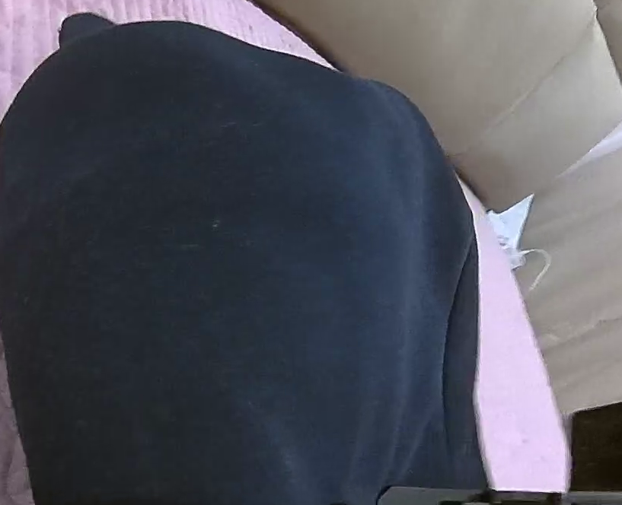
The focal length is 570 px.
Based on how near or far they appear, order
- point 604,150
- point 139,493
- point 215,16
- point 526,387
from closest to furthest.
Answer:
point 139,493
point 215,16
point 526,387
point 604,150

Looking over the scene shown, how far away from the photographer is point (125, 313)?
0.384 feet

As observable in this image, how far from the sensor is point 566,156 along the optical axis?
0.89 m

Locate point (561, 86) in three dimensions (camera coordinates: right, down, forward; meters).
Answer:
(0.366, -0.255, 0.750)

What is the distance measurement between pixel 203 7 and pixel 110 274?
326mm

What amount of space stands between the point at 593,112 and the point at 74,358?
91.8cm

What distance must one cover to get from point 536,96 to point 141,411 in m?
0.78

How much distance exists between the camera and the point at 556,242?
1.36 m

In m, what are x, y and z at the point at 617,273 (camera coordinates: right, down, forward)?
(0.740, 0.011, 1.235)

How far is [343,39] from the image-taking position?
0.55 meters

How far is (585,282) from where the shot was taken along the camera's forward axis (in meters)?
1.27

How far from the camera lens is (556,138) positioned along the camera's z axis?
33.15 inches

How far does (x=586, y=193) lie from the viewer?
1.35 m

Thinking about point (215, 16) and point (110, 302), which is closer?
point (110, 302)

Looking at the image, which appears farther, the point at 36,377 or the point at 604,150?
the point at 604,150

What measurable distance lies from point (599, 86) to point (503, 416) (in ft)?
1.83

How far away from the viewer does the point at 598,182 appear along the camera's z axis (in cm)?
134.4

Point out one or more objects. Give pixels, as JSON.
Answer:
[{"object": "folded navy garment", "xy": [228, 255]}]
